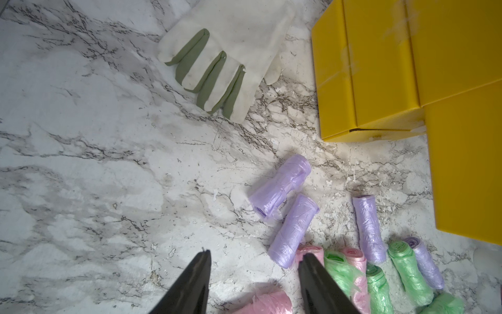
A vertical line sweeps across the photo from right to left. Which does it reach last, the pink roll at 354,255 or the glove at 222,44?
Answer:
The glove
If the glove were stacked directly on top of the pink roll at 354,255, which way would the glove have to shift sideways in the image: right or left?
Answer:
Right
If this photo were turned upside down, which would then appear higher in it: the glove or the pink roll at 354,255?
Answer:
The pink roll
